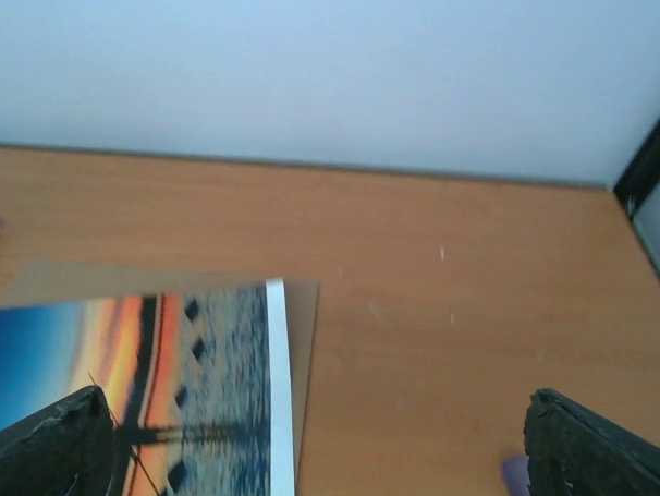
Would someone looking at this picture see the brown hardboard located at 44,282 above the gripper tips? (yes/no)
Yes.
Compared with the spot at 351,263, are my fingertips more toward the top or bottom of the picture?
Bottom.
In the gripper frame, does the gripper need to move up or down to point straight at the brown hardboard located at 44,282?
Down.
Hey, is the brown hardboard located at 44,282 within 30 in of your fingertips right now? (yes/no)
Yes.
